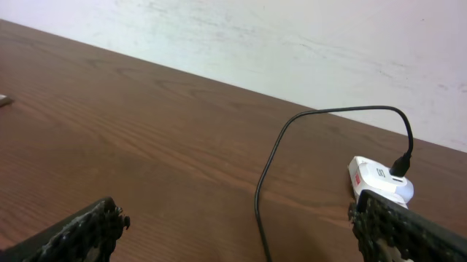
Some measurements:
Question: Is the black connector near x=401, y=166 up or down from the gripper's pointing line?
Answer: down

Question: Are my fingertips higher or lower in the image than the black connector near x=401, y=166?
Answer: lower

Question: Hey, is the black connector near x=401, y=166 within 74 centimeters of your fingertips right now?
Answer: yes

